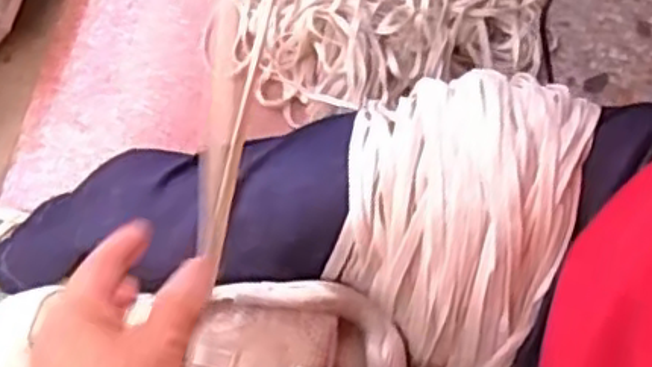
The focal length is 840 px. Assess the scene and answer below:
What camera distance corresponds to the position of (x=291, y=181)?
0.482 metres

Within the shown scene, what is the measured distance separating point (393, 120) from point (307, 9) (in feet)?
1.437

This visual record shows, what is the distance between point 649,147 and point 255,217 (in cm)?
21.9

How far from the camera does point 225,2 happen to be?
0.962 meters

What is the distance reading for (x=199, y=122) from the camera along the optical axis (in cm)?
94.9

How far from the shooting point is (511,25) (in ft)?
3.092

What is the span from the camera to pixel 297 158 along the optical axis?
491 millimetres

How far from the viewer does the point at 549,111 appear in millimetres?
474

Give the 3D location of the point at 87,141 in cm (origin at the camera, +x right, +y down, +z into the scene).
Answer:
(-26.7, -4.7, 94.4)

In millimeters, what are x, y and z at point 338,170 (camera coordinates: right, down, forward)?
(7, -8, 482)

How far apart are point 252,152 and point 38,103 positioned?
53.1 cm

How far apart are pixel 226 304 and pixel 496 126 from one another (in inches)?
6.88

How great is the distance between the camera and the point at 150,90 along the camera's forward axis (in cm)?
95.1

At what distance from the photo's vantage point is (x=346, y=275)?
1.565ft

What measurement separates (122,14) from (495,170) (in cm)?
64.6

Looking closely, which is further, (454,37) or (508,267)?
(454,37)

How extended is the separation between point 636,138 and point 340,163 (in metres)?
0.163

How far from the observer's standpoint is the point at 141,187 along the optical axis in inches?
19.75

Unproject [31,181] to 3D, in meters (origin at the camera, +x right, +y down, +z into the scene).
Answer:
(-0.325, -0.003, 0.934)
